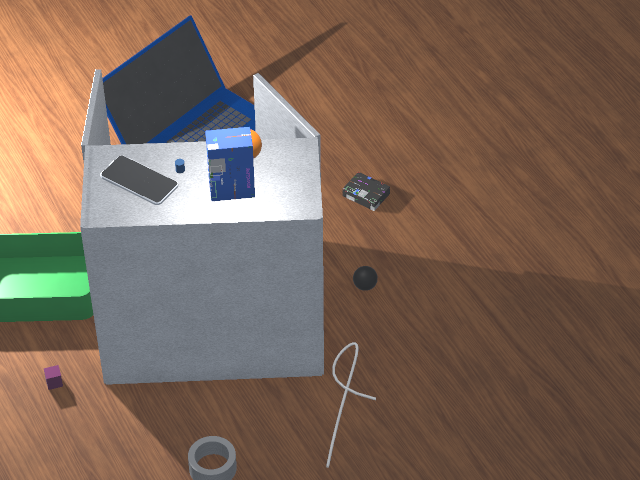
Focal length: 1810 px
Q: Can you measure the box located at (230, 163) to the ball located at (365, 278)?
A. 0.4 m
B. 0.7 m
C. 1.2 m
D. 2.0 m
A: B. 0.7 m
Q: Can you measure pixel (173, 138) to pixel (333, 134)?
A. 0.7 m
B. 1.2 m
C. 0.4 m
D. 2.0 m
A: C. 0.4 m
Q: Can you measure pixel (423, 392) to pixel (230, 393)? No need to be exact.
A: 0.4 m
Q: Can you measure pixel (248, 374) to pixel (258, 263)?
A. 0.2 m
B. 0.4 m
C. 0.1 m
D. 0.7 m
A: B. 0.4 m
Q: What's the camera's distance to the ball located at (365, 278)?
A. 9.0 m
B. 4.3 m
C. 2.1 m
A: B. 4.3 m
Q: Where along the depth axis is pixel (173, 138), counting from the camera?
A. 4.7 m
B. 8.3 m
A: A. 4.7 m
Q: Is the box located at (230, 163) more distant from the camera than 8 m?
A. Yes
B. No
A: B. No
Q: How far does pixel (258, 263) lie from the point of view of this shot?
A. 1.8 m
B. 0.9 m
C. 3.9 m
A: C. 3.9 m
